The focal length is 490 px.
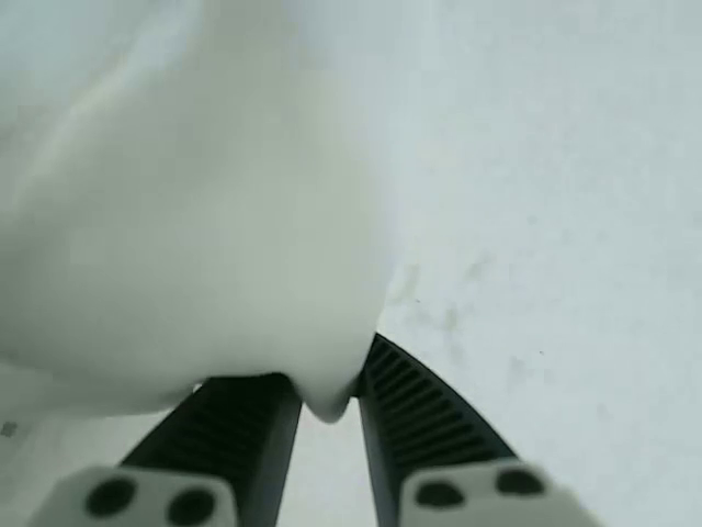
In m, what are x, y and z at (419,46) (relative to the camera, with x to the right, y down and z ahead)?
(0.020, -0.076, 0.173)

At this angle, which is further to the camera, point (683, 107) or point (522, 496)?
point (683, 107)

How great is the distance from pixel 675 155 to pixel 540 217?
54 mm

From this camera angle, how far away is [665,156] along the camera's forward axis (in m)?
0.19

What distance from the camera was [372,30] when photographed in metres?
0.16

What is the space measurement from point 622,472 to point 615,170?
129 mm

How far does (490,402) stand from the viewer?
205 mm

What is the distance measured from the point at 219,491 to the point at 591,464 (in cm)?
19.1

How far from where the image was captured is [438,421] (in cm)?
9.5

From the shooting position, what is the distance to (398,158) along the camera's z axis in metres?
0.17

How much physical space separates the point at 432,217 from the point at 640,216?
3.13 inches

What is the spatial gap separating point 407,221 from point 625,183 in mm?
84

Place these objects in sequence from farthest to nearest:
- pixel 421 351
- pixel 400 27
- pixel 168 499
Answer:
pixel 421 351, pixel 400 27, pixel 168 499

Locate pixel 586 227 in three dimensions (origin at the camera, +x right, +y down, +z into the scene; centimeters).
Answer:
(8.6, -1.4, 19.1)

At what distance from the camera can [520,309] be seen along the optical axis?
19.7 centimetres

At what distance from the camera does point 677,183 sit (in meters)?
0.19

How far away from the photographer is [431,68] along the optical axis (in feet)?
0.58

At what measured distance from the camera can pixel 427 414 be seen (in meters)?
0.10

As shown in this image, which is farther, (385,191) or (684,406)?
(684,406)

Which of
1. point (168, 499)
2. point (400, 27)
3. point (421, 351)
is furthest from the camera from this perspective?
point (421, 351)

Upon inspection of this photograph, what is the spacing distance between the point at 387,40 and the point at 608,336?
0.14m

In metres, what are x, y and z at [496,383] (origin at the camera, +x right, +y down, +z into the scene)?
(0.055, 0.049, 0.204)

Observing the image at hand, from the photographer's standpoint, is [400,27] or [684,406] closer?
[400,27]
